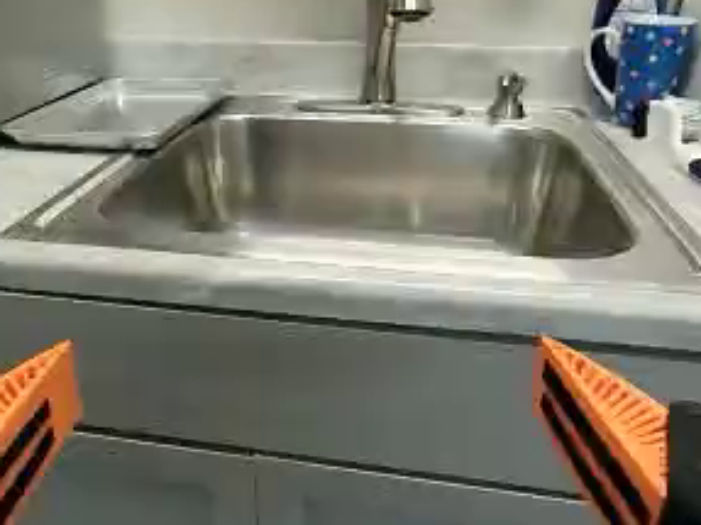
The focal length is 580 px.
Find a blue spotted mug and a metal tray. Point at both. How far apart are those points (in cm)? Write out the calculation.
Blue spotted mug: at (650, 45), depth: about 75.4 cm
Metal tray: at (118, 115), depth: about 93.5 cm
Gap in the image plane: about 75.0 cm
Depth gap = 93.5 - 75.4 = 18.1 cm
Straight-line distance = sqrt(gap in the image plane^2 + depth gap^2) = sqrt(75.0^2 + 18.1^2) = 77.2 cm
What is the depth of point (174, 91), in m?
1.029
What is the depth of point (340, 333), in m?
0.481
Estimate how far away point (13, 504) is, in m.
0.144
